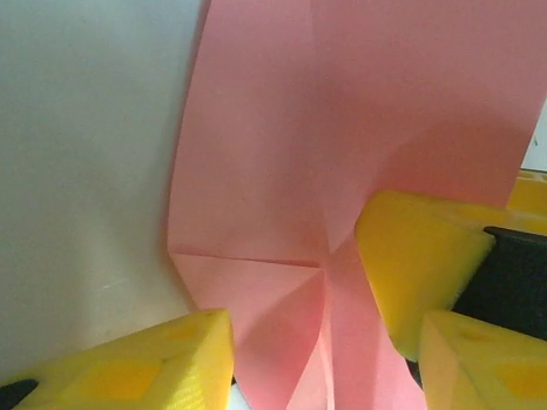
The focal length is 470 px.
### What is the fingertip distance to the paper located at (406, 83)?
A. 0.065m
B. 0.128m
A

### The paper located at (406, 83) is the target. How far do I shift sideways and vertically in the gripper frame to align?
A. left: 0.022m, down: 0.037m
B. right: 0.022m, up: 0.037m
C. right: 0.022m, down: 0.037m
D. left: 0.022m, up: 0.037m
B

